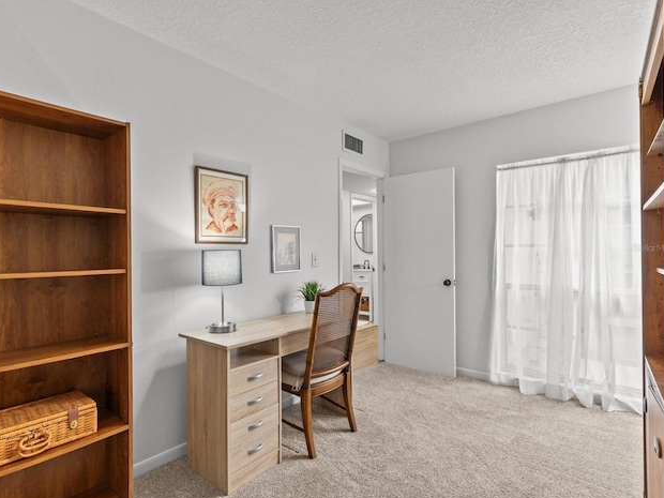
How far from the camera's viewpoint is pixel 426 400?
3.24 metres

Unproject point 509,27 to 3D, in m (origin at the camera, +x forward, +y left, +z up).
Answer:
(2.19, -1.03, 1.28)

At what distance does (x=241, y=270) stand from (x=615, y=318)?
2.91 m

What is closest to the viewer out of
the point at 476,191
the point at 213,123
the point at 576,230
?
the point at 213,123

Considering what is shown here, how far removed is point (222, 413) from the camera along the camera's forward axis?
2061 mm

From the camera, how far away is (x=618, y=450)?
95.0 inches

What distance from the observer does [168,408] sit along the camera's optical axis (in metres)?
2.36

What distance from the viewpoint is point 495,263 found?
12.0 feet

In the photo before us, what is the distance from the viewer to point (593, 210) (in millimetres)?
3118

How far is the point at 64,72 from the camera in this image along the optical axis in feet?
6.38

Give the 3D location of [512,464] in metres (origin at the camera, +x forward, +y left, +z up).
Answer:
(2.27, -1.08, -1.29)

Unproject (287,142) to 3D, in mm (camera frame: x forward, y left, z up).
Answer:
(3208, 376, 898)

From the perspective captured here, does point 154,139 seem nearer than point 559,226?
Yes

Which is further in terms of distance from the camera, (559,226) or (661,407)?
(559,226)

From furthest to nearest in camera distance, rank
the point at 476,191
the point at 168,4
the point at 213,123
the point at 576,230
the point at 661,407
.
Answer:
the point at 476,191 → the point at 576,230 → the point at 213,123 → the point at 168,4 → the point at 661,407

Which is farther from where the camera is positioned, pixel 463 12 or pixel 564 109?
pixel 564 109

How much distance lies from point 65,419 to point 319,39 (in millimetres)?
2358

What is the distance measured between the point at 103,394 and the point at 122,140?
127 cm

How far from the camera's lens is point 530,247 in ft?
11.3

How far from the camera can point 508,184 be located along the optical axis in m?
3.57

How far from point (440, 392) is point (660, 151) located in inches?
97.6

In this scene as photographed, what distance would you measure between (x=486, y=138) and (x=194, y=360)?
3.29 metres

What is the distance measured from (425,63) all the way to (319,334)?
197 centimetres
